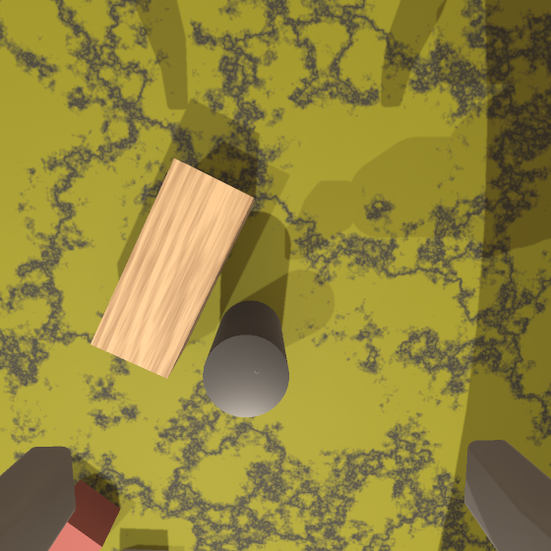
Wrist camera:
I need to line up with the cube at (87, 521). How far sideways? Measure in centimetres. 10.9 left
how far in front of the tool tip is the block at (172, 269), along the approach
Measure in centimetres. 11.7
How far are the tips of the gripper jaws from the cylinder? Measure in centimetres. 9.2
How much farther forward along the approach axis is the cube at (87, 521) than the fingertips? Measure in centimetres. 14.0
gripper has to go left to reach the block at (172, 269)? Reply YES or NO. YES
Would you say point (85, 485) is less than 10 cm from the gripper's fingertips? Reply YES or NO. NO
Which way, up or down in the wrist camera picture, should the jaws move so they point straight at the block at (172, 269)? up
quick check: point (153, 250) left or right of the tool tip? left
